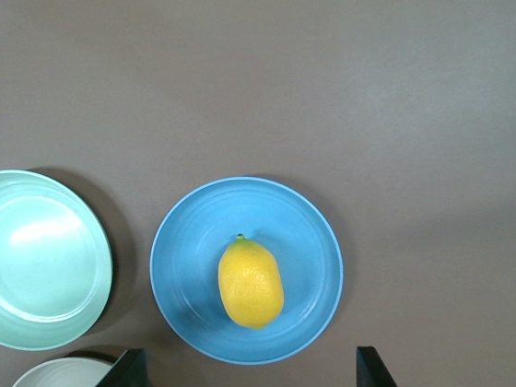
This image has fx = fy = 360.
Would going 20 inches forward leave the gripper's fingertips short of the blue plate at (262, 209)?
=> no
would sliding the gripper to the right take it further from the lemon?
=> yes
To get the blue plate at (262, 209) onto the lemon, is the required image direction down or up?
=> down
